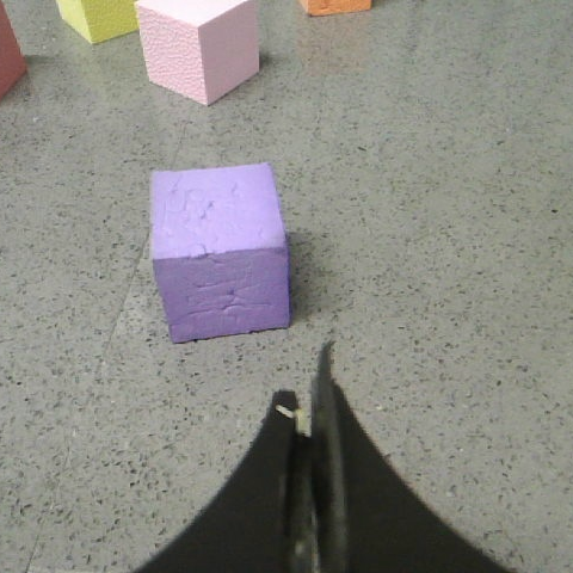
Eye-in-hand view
Operator: How wide must the gripper open to fit around the purple cube near <219, 235>?
Robot: approx. 57 mm
Operator: How long is the purple cube near <219, 235> from one end to the other?
Robot: approx. 81 mm
Operator: If I'm looking through this camera, how far away is the purple cube near <219, 235>?
Robot: approx. 257 mm
